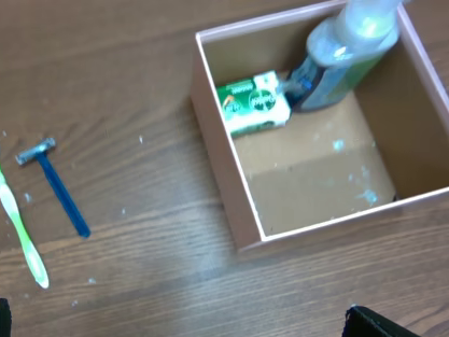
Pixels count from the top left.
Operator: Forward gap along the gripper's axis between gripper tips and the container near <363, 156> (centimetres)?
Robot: 29.0 centimetres
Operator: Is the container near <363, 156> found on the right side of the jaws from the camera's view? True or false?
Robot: true
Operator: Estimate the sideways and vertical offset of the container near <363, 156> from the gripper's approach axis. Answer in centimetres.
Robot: right by 20.7 centimetres; down by 5.8 centimetres
